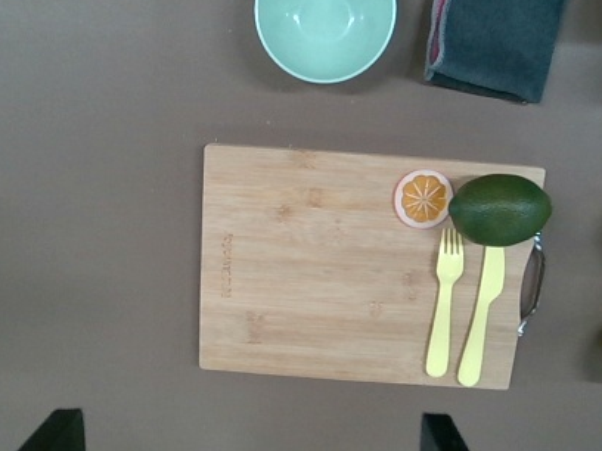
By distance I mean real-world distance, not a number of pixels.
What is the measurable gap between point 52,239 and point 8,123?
0.124 m

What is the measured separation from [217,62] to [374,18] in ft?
0.500

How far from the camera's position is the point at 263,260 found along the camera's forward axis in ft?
1.879

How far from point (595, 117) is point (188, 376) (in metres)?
0.492

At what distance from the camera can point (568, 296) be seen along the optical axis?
0.590m

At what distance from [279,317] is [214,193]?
0.143m

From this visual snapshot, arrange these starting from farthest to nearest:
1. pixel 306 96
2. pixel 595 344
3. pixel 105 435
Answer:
1. pixel 105 435
2. pixel 595 344
3. pixel 306 96

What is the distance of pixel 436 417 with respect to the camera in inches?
5.53

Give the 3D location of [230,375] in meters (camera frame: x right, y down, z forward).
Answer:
(-0.076, 0.162, 0.619)

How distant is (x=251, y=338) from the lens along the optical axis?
1.949 feet

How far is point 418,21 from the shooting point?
530 mm

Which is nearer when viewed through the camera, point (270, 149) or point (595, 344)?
point (270, 149)

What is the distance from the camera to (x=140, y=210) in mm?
578

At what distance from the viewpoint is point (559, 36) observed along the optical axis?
20.86 inches

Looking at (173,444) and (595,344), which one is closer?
(595,344)

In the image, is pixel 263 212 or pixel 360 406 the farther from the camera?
pixel 360 406

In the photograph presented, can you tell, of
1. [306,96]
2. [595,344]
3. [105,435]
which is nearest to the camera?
[306,96]

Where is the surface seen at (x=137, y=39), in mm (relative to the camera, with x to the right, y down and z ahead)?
(-155, -178, 539)

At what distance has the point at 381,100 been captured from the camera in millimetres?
547

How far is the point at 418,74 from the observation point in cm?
54.1

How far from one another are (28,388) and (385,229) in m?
0.430

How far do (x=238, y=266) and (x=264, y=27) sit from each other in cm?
23.1

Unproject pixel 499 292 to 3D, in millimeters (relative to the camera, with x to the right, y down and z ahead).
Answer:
(198, 67, 571)
